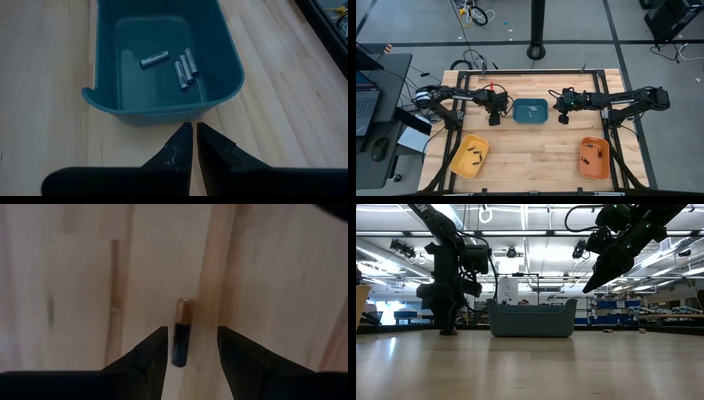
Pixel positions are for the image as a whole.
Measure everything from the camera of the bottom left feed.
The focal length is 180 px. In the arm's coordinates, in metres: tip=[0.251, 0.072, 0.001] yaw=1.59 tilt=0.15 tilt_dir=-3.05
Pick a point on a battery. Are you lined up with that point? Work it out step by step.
Battery: pixel (182, 333)
Going straight down, the gripper lands at: (191, 333)
Gap right in the picture ≈ -0.006 m
Gap up in the picture ≈ 0.000 m
Picture right, in the arm's axes = (cos(yaw), sin(yaw)) = (cos(1.59), sin(1.59)) = (-0.019, 1.000)
Picture up, in the arm's axes = (-sin(yaw), cos(yaw)) = (-1.000, -0.019)
Move = gap right × picture right + gap up × picture up = -0.006 × (-0.019, 1.000) + 0.000 × (-1.000, -0.019) = (0.000, -0.006) m
Target = tip + move = (0.251, 0.072) + (0.000, -0.006) = (0.251, 0.066) m
Distance to move = √(0.000² + (-0.006)²) = 0.006 m
Lined up (within 0.02 m)? 0.006 < 0.02, so yes
